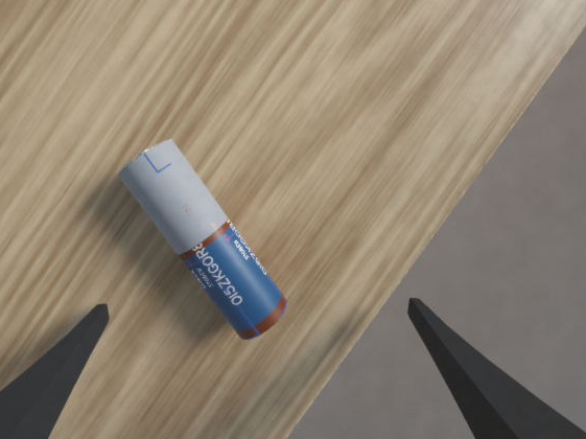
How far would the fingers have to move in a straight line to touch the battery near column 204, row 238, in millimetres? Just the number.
37
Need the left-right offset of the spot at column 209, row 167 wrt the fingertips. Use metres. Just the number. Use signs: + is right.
-0.018
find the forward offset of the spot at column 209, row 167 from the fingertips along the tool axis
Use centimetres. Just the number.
1.8
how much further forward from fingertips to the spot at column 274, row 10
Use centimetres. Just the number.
3.2
